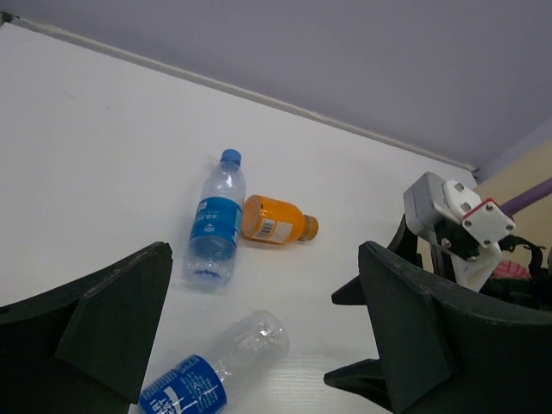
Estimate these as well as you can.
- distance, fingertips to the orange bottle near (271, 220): 32.5 cm
